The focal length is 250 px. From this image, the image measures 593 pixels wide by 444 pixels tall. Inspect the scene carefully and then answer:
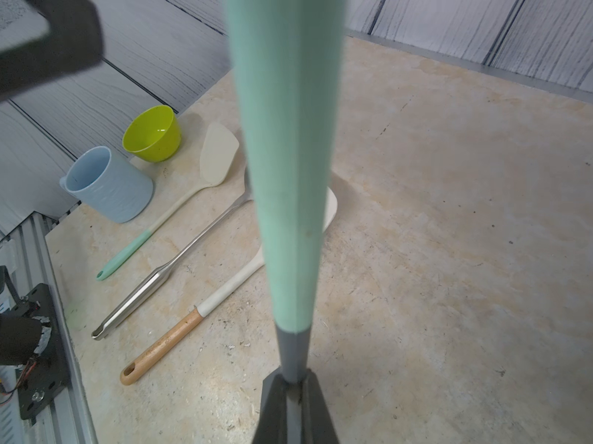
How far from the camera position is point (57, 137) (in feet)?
1.666

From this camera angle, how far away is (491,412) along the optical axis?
8.07 inches

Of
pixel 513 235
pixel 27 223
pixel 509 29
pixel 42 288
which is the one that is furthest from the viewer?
pixel 27 223

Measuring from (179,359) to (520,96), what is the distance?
546mm

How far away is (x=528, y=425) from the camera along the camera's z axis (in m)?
0.195

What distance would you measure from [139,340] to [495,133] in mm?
538

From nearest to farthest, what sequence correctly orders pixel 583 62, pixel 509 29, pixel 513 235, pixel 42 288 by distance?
pixel 513 235 → pixel 583 62 → pixel 509 29 → pixel 42 288

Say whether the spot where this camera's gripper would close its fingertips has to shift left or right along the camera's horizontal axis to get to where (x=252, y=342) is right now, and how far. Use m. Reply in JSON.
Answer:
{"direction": "left", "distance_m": 0.053}

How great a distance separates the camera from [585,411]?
0.190 meters

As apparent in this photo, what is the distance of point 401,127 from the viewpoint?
1.212 feet

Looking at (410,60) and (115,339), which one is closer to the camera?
(115,339)

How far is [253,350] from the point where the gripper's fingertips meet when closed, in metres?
0.219

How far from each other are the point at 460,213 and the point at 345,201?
5.29 inches

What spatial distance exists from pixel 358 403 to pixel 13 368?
51.6 cm

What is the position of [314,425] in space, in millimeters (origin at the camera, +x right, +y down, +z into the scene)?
(5, 51, 65)

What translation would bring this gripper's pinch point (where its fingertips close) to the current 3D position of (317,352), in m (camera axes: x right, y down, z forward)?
(0.023, 0.077, 0.172)

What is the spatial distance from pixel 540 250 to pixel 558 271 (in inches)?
0.89

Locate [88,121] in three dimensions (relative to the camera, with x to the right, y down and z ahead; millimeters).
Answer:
(-432, -194, 527)

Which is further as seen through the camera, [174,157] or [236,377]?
[174,157]

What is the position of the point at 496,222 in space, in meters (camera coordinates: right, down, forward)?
(0.220, 0.001, 0.274)

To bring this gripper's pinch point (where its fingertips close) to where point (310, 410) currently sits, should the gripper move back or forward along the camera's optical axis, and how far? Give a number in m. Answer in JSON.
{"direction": "back", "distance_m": 0.022}

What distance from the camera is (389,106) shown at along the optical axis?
39.3 cm

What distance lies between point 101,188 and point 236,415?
373mm

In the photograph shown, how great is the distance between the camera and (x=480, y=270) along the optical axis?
0.256 metres

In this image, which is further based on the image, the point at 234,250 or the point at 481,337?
the point at 234,250

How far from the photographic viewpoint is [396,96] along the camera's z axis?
399 millimetres

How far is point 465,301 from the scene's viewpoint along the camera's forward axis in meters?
0.248
